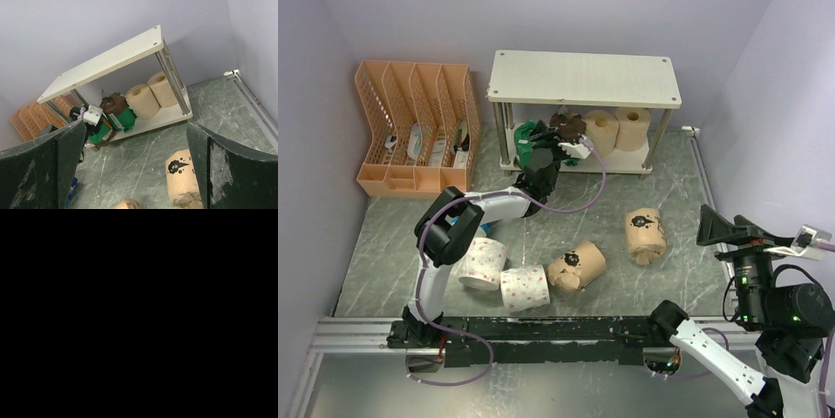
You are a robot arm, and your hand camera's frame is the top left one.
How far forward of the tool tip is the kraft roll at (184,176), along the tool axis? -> 0.046m or so.
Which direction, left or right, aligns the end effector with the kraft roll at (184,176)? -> Going by the photo, right.
